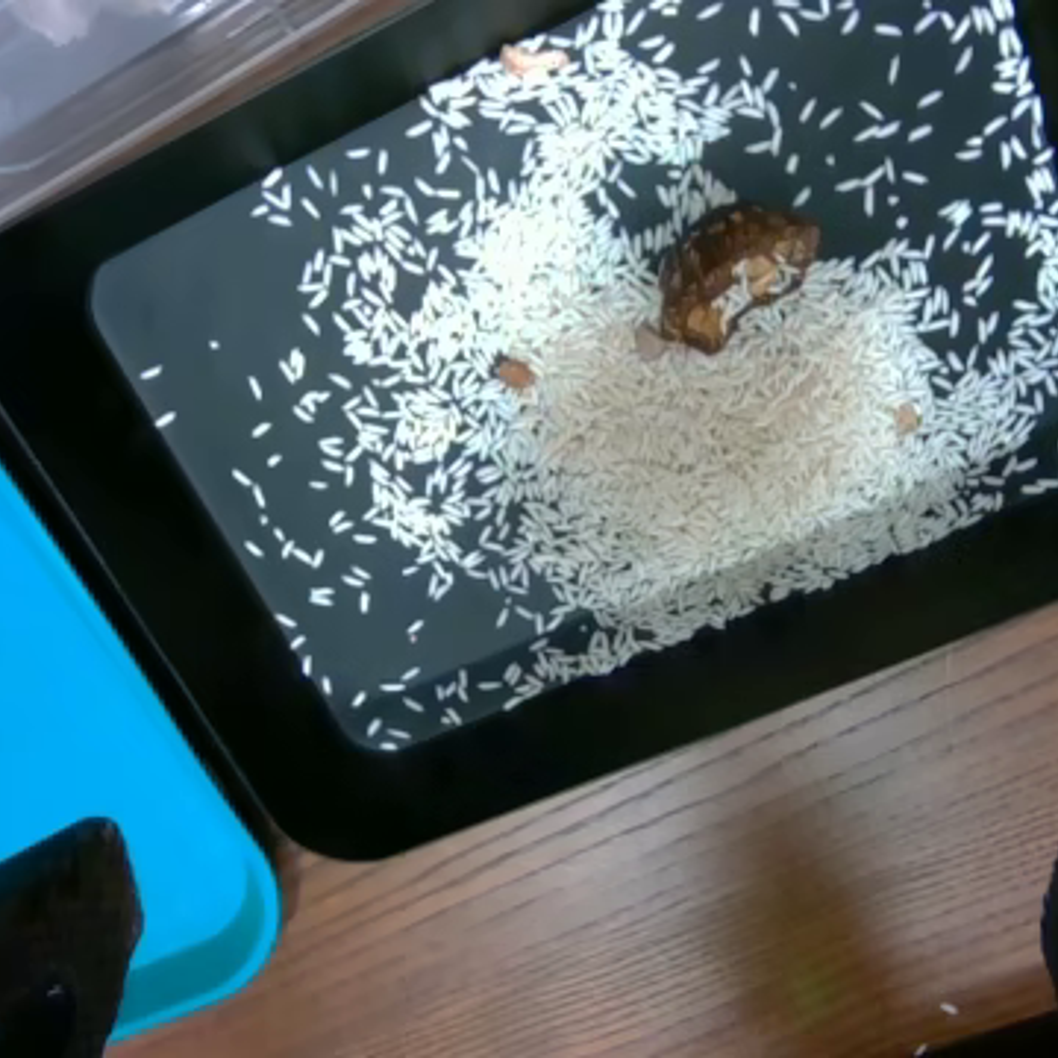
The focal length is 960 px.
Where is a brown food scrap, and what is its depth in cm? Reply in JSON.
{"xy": [753, 245], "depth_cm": 23.0}
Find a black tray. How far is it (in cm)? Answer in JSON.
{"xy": [362, 803], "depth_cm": 28.8}
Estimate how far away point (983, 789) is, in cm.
30.5
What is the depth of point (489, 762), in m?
0.288
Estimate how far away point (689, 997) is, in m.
0.335
